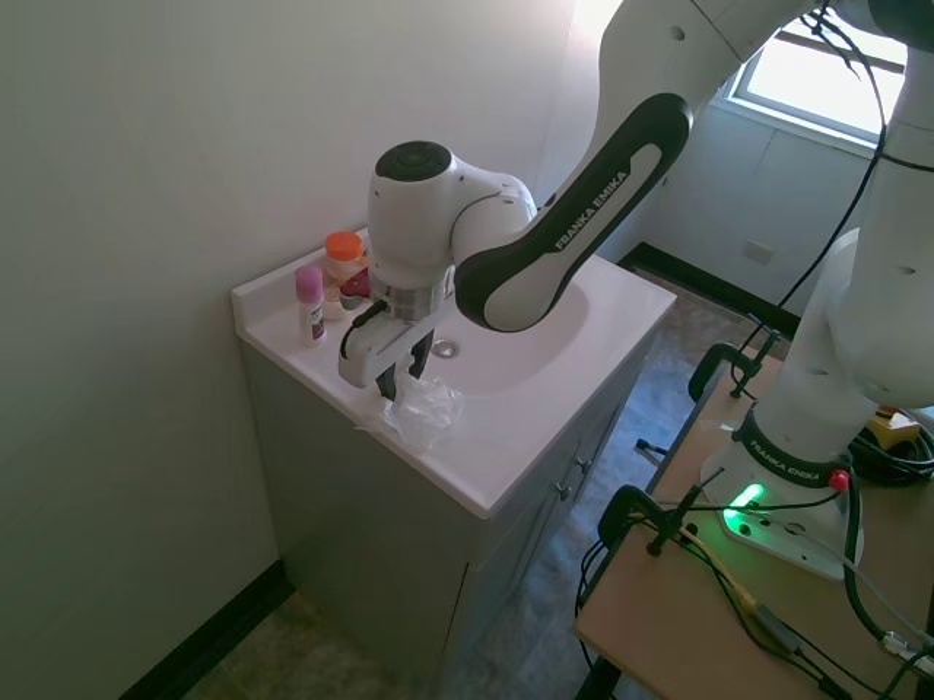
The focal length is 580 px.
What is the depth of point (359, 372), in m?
0.638
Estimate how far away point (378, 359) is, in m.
0.656
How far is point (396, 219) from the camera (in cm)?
54.3
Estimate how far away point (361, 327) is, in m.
0.610
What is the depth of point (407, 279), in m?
0.597
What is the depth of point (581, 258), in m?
0.513
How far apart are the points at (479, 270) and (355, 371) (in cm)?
20.7
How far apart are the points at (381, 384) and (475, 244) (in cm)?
27.5
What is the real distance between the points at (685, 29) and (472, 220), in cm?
23.3
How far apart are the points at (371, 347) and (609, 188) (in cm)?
29.9
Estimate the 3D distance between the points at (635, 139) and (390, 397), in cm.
44.9
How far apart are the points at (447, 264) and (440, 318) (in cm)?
13.1
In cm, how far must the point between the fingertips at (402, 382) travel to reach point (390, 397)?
4.1
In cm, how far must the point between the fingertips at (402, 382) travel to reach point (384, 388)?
5.2
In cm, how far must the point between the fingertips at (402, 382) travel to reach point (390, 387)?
5.4
